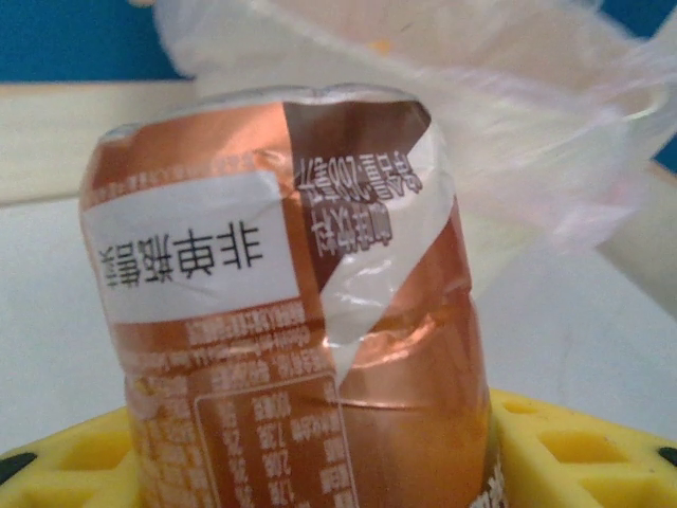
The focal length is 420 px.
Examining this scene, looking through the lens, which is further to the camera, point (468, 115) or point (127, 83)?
point (127, 83)

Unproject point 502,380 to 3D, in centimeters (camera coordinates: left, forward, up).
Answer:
(-17.0, 42.9, -13.2)

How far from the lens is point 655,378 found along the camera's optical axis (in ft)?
1.596

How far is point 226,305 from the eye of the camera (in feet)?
0.152

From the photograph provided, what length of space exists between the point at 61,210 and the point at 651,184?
2.595 feet

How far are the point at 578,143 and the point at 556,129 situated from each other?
0.54 inches

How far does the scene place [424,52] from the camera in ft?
1.184

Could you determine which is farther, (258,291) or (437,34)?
(437,34)

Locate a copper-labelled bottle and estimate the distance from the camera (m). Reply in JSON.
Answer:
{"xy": [286, 307], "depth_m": 0.048}

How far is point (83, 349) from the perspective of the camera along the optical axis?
34.4 cm

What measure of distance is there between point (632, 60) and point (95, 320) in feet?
1.444

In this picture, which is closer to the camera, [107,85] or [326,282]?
[326,282]

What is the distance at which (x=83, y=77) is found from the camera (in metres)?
0.380

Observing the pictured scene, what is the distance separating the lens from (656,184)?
618 millimetres

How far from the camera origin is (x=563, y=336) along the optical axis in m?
0.495

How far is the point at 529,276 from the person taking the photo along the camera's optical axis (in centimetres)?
55.6

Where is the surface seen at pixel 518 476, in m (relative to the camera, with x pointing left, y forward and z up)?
(-0.028, 0.064, -0.035)

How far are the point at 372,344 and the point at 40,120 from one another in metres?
0.461
